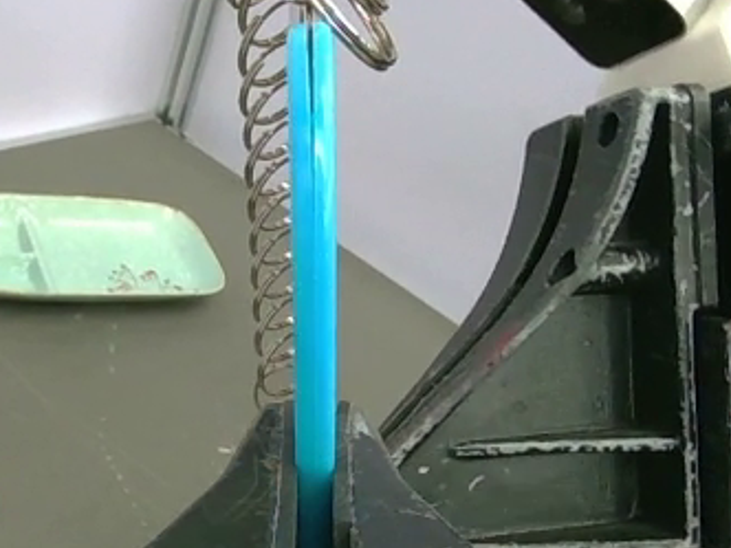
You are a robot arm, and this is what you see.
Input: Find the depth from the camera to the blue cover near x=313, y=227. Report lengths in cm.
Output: 9.9 cm
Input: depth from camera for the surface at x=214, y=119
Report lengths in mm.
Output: 1028 mm
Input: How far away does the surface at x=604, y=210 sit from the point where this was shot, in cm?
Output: 18.5 cm
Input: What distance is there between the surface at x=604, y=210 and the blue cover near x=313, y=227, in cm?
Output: 10.4 cm
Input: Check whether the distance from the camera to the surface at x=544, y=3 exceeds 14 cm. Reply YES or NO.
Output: YES
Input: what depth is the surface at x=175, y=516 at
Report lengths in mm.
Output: 532 mm
